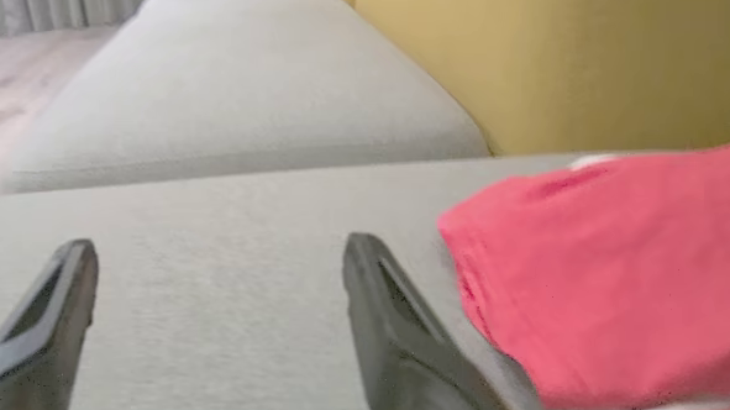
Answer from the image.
the point at 604,19 camera distance (cm) = 58.9
the point at 406,117 camera depth (cm) = 68.1
closer to viewer the point at 313,89 vs the point at 131,378 = point at 131,378
camera-to-point at 283,364 distance (cm) = 26.0
the point at 311,68 vs the point at 397,109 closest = point at 397,109
